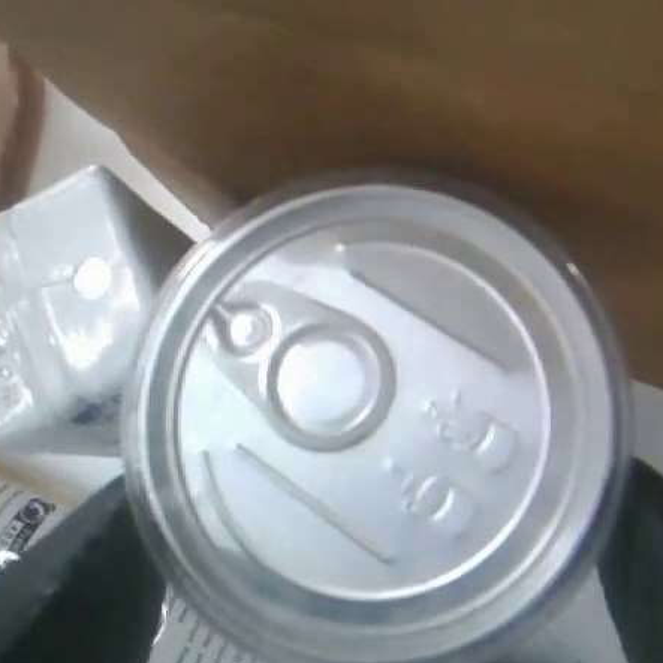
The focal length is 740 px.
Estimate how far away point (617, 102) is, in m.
0.09
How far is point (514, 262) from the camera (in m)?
0.10
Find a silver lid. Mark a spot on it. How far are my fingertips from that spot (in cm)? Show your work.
Where the fingertips would meet: pixel (373, 535), depth ≈ 12.0 cm
Silver lid: pixel (376, 422), depth ≈ 10.1 cm
Ahead = object depth − fingertip depth = 10.1 − 12.0 = -1.9 cm
Right of the fingertips ≈ 0.0 cm
Down from the fingertips ≈ -2.1 cm
Total distance = √(ahead² + right² + down²) = √((-1.9)² + 0.0² + (-2.1)²) = 2.8 cm
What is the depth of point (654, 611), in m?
0.10
